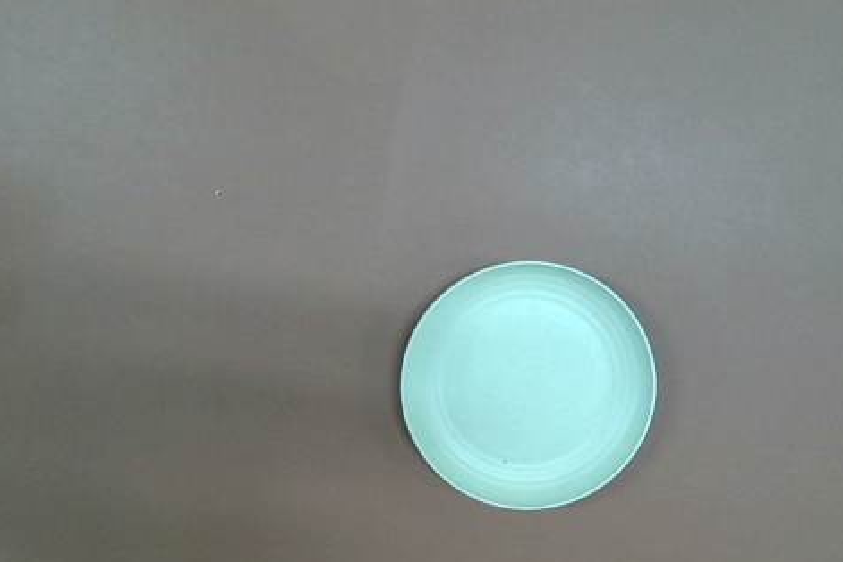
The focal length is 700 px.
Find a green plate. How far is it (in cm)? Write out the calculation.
Position in the image: (527, 367)
Edge pixels: (439, 473), (617, 296)
Span in pixels = √((617 - 439)² + (473 - 296)²) = 251 px
Physical span ≈ 22.5 cm
Depth = focal length · physical span / span in pixels = 700 · 22.5 / 251 = 62.7 cm
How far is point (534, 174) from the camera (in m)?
0.598
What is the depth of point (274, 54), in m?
0.590
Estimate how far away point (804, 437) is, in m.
0.627
